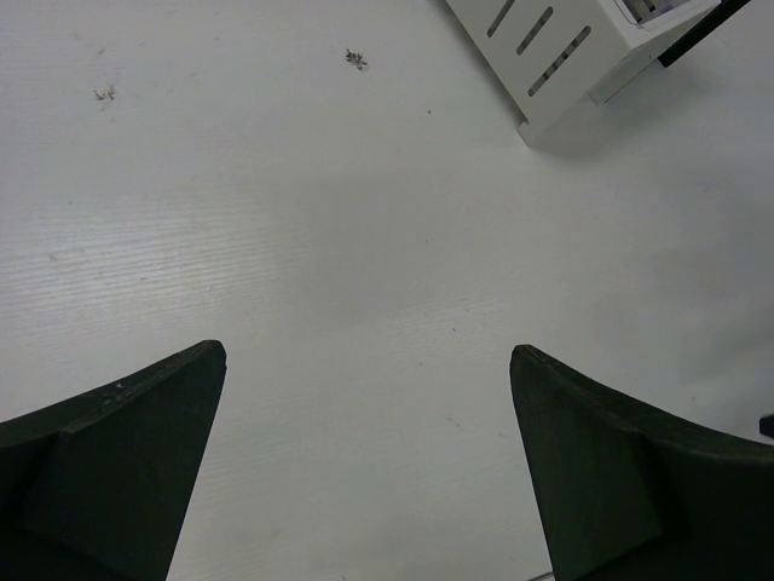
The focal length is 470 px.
distance from fingertips to the white holder seen at (554, 51) = 32.4cm.
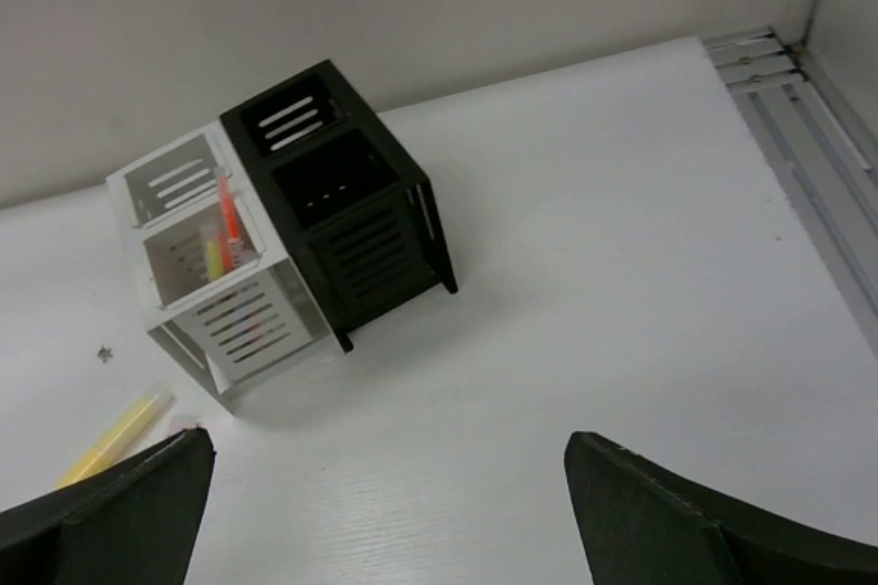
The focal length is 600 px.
distance from fingertips to the yellow marker seen at (140, 415) = 42.0cm.
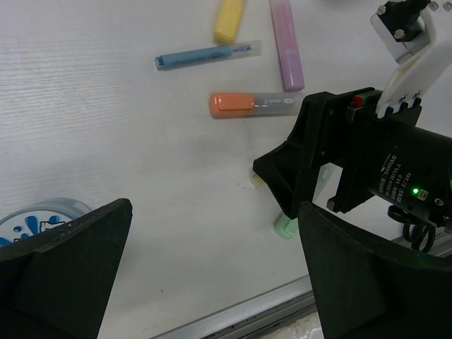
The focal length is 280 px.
distance from fingertips to the purple marker seen at (281, 10) = 26.9cm.
